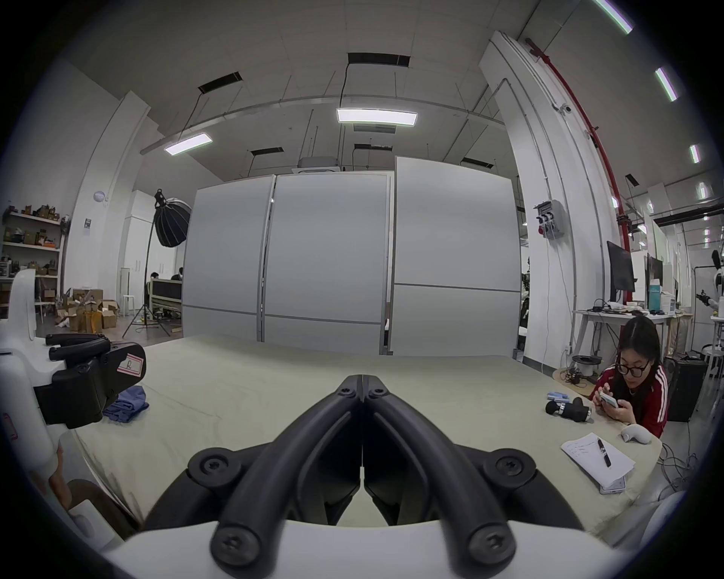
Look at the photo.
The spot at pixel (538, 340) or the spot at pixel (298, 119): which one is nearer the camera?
spot at pixel (538, 340)

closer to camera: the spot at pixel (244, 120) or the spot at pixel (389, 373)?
spot at pixel (389, 373)

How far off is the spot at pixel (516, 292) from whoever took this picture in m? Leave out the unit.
1.59

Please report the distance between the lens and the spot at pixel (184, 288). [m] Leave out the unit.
1.66

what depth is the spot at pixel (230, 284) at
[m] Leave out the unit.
1.64

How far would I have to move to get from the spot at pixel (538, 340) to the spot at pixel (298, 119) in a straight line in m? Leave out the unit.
7.18

